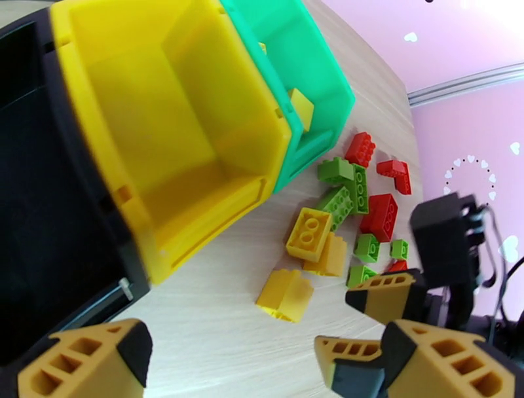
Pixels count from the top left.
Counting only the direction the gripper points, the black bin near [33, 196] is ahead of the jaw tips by 6.1 cm.
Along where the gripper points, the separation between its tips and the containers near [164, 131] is 14.9 cm.
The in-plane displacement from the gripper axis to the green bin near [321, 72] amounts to 5.8 cm right and 8.7 cm up.
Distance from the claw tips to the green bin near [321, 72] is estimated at 25.5 cm.
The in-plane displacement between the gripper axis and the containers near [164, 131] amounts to 8.1 cm left and 4.2 cm up.
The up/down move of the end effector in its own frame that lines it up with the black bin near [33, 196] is 2.8 cm up.
